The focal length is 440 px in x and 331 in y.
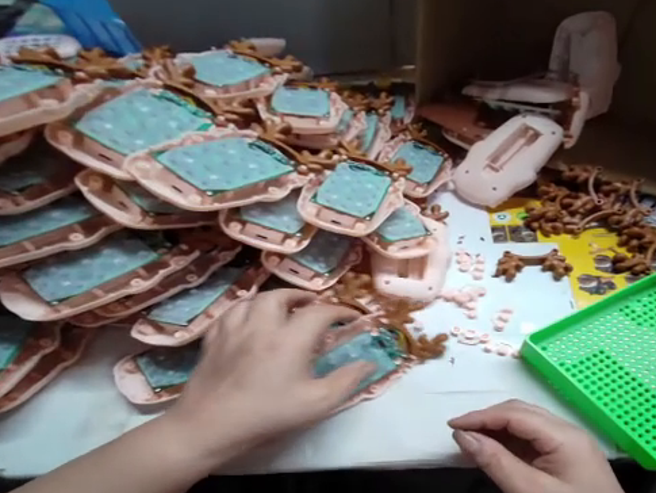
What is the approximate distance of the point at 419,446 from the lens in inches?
10.37

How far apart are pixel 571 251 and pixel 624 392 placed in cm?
18.6

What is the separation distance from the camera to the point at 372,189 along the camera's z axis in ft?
1.197

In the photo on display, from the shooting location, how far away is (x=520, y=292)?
13.95 inches

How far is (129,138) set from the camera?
33.3cm

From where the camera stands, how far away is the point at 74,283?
32.1 centimetres

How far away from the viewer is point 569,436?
18.7 cm

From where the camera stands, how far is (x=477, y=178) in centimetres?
43.7

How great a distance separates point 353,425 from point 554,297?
0.220 m

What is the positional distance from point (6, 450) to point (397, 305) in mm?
301

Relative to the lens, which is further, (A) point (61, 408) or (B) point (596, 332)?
(A) point (61, 408)

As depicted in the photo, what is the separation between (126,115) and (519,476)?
0.371 metres

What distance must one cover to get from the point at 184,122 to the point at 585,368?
0.363 m

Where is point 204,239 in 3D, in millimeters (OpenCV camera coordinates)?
(-82, -3, 346)

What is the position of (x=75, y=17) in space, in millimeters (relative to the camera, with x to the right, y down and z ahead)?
(-307, -374, 789)

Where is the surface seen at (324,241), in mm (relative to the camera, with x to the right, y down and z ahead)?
(-1, -4, 368)

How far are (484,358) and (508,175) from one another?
0.239 meters

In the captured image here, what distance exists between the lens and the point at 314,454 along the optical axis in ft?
0.921

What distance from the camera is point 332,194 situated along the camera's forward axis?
347mm
